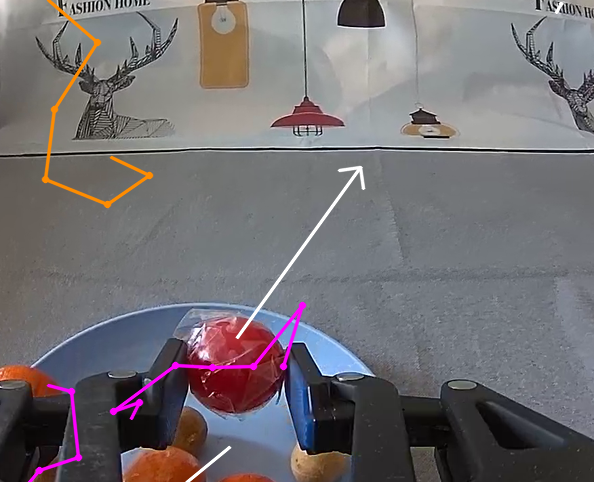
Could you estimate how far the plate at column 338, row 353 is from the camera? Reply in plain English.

The picture puts the plate at column 338, row 353 at a depth of 10 inches.

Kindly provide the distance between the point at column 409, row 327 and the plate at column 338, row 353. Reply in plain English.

As the crow flies, the point at column 409, row 327 to the plate at column 338, row 353 is 3 inches.

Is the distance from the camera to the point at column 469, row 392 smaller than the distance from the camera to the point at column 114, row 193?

Yes

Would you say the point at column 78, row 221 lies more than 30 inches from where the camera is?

No

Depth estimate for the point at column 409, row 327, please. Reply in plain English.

The point at column 409, row 327 has a depth from the camera of 12 inches.

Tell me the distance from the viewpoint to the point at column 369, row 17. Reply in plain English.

The point at column 369, row 17 lies at roughly 23 inches from the camera.

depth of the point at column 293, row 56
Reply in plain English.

The range from the camera to the point at column 293, row 56 is 23 inches.

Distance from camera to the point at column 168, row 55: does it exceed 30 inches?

No

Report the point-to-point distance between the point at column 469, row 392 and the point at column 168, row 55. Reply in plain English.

The real-world distance between the point at column 469, row 392 and the point at column 168, row 55 is approximately 24 inches.

